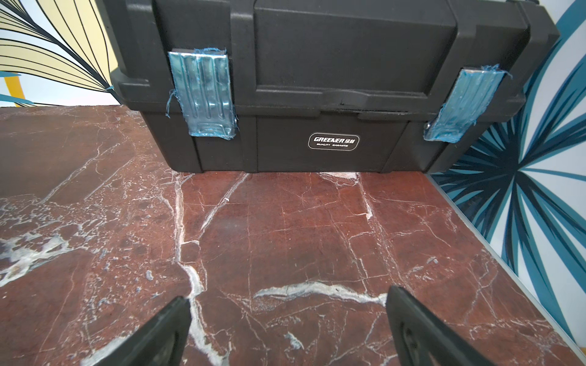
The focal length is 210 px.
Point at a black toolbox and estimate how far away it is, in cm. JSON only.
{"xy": [346, 70], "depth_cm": 18.4}
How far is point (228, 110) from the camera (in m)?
0.19
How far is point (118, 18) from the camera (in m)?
0.15
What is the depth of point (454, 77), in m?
0.19
